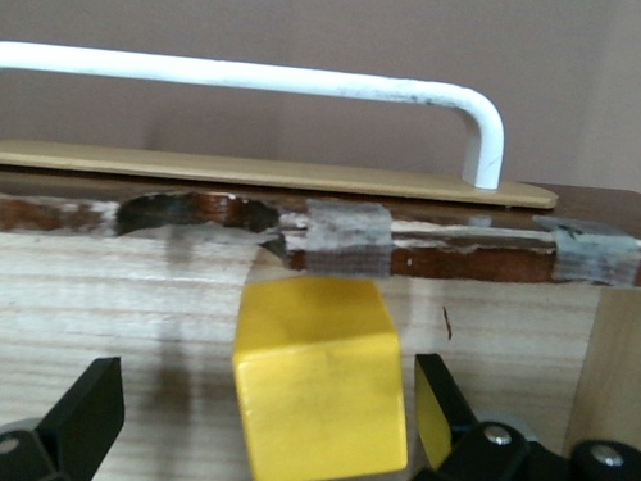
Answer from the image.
the yellow block seen at <317, 353> lateral offset from jaws = 1.5 cm right.
the yellow block seen at <317, 353> up/down from approach axis (gripper frame) = 1.5 cm up.
